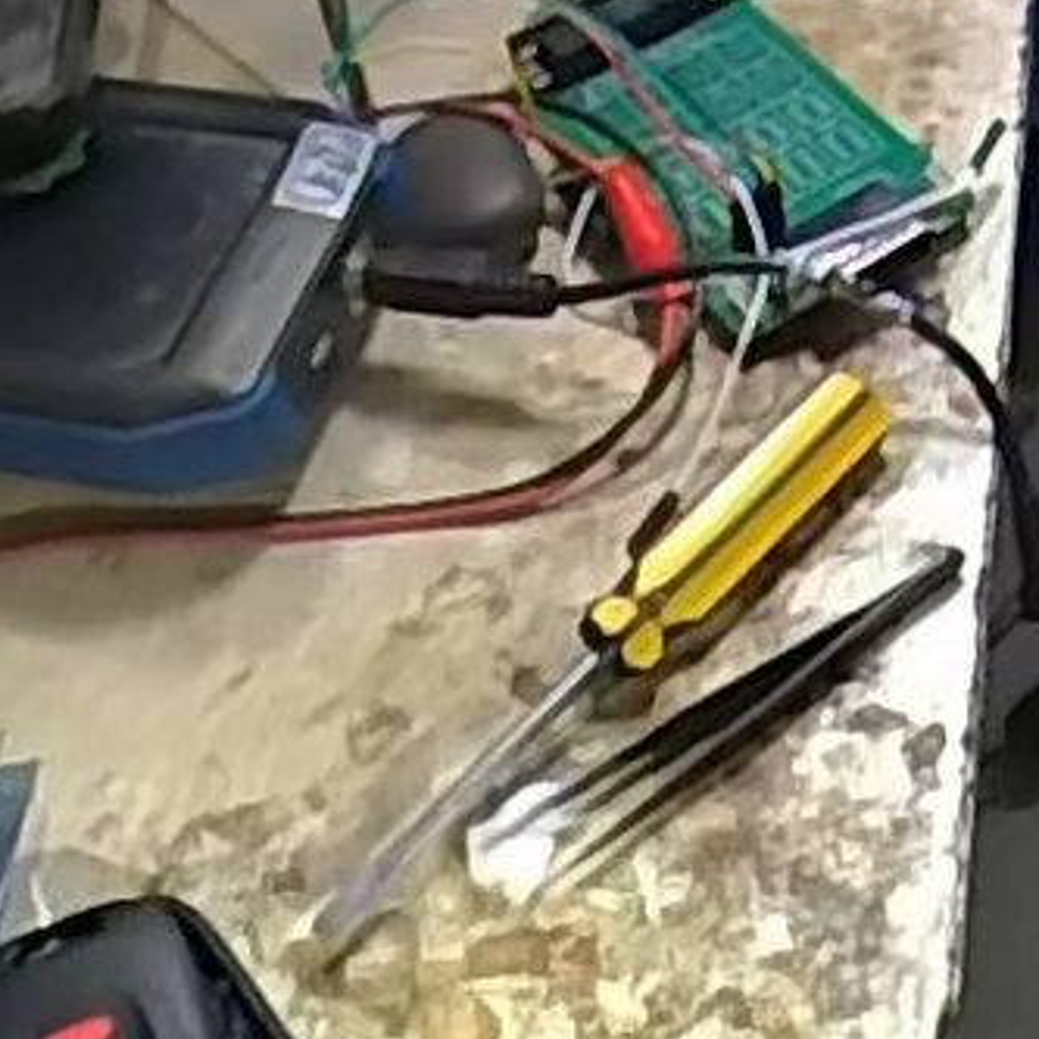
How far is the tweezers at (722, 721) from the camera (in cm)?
38.4
